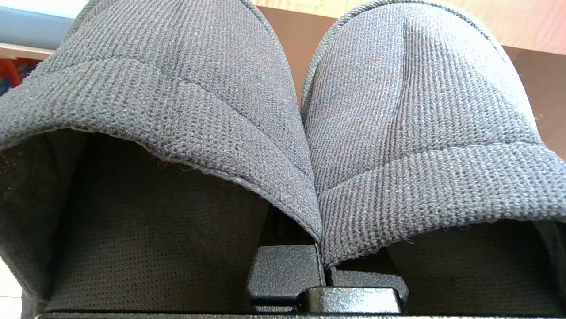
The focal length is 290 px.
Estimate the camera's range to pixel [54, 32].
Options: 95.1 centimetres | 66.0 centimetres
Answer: 66.0 centimetres
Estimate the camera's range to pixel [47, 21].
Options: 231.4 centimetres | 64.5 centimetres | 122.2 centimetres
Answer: 64.5 centimetres
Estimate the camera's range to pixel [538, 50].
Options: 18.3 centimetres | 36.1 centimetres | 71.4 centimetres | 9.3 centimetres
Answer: 71.4 centimetres
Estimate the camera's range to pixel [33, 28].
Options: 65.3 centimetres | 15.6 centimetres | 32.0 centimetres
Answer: 65.3 centimetres
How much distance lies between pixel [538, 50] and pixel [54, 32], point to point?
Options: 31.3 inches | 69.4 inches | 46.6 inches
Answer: 46.6 inches
